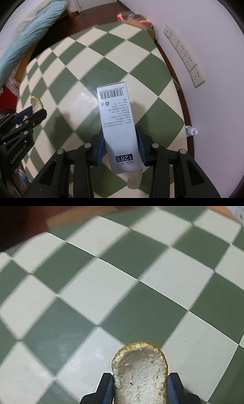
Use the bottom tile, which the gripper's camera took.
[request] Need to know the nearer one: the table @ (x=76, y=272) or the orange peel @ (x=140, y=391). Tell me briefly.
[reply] Closer: the orange peel
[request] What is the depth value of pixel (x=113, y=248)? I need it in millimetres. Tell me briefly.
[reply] The depth is 308 mm.
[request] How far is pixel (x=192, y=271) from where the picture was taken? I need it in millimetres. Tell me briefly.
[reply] Around 274 mm.
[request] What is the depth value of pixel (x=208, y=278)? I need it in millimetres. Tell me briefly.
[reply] Looks like 266 mm.
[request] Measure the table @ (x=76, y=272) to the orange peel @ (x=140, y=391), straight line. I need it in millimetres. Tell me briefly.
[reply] ~220 mm
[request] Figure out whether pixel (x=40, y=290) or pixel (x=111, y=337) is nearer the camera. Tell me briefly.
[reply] Pixel (x=111, y=337) is closest.
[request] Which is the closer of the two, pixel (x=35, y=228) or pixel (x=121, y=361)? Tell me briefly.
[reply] That's pixel (x=121, y=361).
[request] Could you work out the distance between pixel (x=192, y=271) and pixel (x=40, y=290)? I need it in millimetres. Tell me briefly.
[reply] The distance is about 235 mm.
